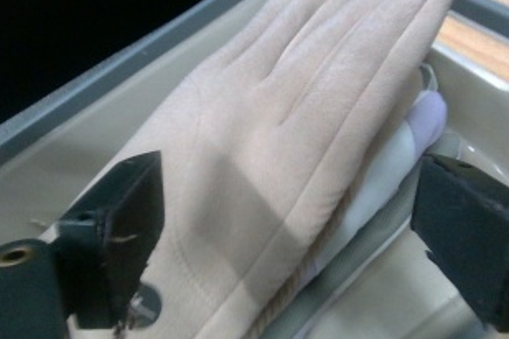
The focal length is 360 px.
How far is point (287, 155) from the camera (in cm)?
12.4
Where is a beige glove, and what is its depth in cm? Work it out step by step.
Location: (262, 130)
Edge pixels: (181, 85), (336, 205)
Apparent size = √((336 − 181)² + (205 − 85)²) = 196 px
Real size ≈ 7.6 cm
Distance = focal length × real size / apparent size = 360 × 7.6 / 196 = 14.0 cm
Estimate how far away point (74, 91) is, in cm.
19.7
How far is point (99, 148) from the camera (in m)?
0.220
